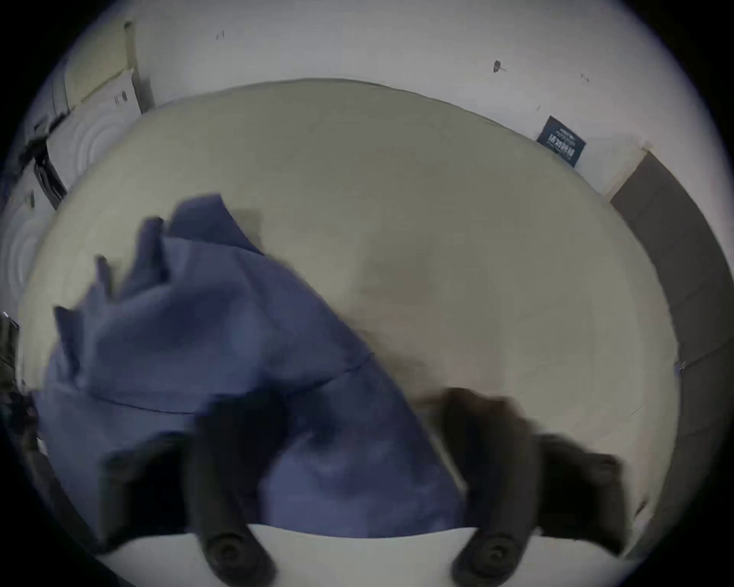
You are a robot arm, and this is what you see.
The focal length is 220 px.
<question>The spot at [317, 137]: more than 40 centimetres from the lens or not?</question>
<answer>no</answer>
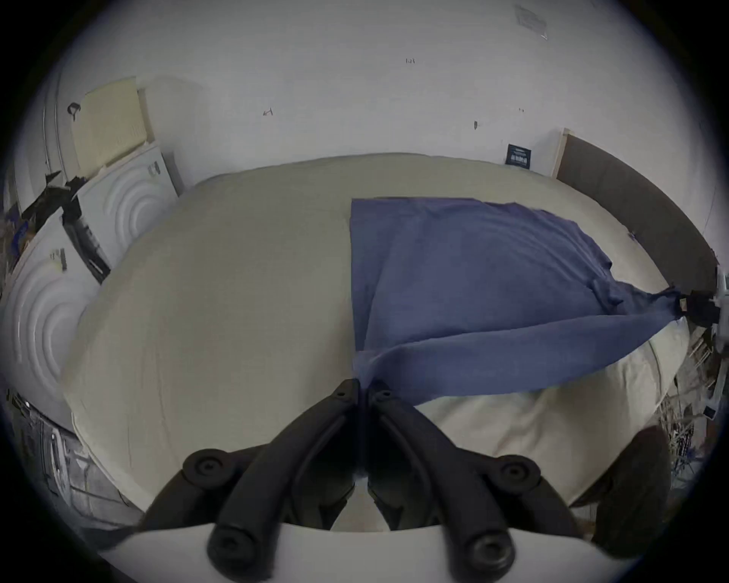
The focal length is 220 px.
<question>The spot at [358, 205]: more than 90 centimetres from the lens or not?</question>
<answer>no</answer>
